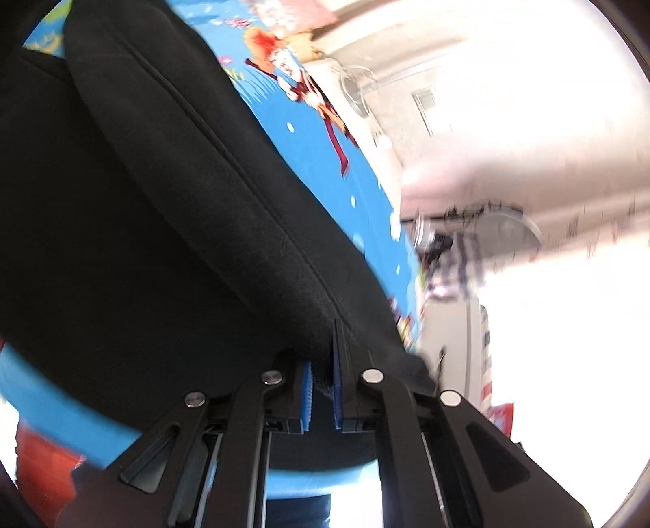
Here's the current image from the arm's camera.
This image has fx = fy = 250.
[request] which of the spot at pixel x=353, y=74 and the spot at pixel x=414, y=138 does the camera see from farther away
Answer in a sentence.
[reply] That's the spot at pixel x=414, y=138.
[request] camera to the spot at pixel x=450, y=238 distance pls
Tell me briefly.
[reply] Around 75.0cm.
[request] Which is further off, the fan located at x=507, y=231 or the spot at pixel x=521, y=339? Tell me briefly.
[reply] The fan located at x=507, y=231.
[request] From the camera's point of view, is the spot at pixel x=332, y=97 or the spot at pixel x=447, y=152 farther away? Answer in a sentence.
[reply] The spot at pixel x=447, y=152 is farther.
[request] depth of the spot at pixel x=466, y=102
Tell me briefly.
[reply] Somewhere near 59.2cm.
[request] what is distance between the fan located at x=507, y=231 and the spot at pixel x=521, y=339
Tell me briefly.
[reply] Around 35.6cm, point to point.
